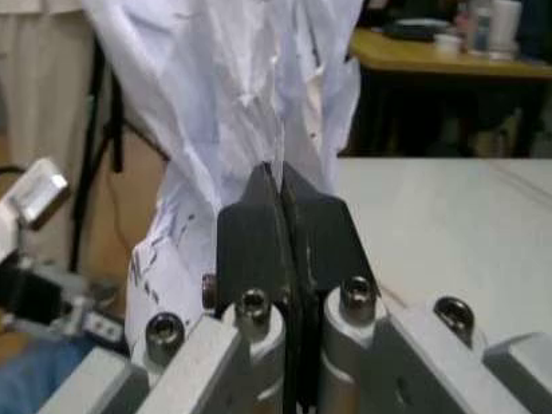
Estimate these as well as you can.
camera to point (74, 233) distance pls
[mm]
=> roughly 1140 mm
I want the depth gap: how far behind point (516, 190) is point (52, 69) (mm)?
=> roughly 256 mm
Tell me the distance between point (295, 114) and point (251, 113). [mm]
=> roughly 17 mm
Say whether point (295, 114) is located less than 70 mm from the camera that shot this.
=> no
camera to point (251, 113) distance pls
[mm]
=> roughly 157 mm
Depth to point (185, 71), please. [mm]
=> roughly 163 mm
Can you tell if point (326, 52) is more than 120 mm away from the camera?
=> yes
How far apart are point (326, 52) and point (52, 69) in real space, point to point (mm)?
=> roughly 981 mm
